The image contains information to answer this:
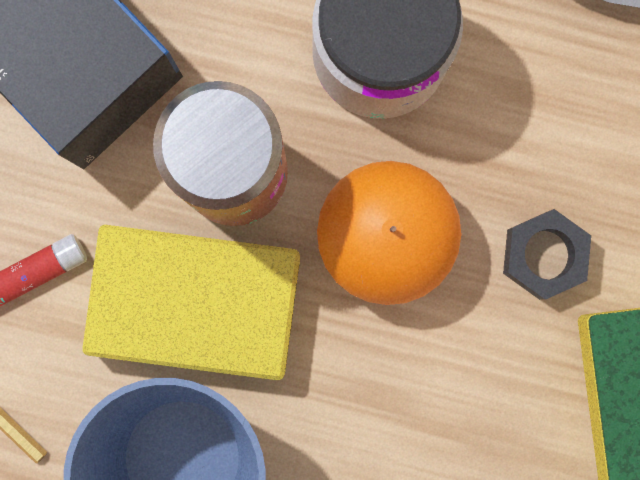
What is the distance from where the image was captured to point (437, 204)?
0.67 m

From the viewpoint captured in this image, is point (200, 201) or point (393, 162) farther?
point (393, 162)

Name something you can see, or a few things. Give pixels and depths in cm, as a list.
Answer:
- nut (572, 242): 70.1 cm

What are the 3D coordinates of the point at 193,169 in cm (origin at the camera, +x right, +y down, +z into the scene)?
(-5.2, -2.9, 58.8)

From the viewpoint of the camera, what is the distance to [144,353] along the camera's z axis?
0.69m

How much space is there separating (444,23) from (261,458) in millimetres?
206

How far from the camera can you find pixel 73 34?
65.1cm

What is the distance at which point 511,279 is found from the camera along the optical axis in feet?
2.36

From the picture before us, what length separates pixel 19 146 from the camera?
72.3cm

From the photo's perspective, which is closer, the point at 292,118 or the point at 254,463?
the point at 254,463

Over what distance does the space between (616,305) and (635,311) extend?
0.03 metres

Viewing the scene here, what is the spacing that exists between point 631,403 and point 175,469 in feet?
0.73

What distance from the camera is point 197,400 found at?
691 millimetres

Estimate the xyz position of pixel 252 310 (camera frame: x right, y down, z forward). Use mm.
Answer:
(-32, 34, 689)

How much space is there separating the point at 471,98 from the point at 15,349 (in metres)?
0.26

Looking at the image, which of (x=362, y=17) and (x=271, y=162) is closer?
(x=271, y=162)

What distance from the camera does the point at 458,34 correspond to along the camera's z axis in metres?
0.63

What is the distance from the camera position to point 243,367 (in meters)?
0.69
